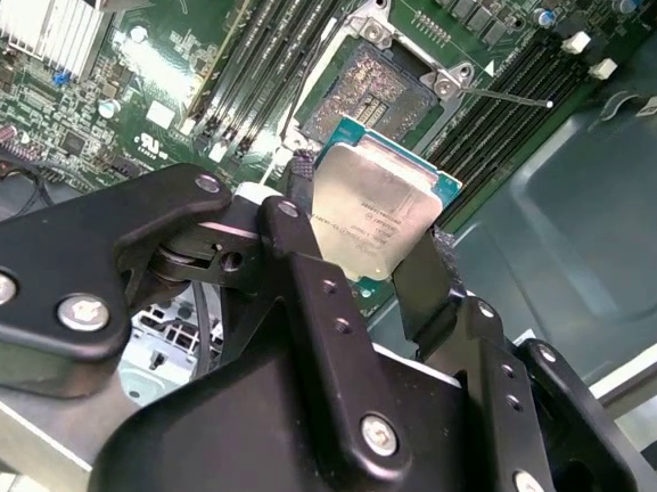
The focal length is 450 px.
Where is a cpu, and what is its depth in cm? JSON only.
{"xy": [374, 212], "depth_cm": 14.6}
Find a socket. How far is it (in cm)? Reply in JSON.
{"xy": [374, 87], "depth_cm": 24.0}
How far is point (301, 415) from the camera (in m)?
0.07
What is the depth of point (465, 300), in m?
0.12
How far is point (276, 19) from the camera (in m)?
0.22
